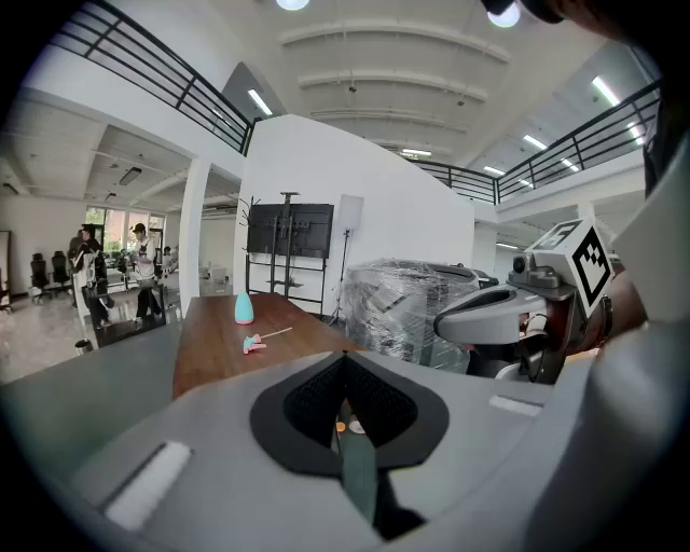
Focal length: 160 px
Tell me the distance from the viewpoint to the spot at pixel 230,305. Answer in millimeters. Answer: 778
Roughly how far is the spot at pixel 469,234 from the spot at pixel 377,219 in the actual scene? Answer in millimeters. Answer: 1426
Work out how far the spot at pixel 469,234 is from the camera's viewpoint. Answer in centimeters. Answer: 206.4
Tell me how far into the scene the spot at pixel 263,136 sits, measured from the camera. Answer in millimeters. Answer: 2327
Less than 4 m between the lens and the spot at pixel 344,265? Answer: yes
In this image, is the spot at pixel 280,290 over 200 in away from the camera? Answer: no
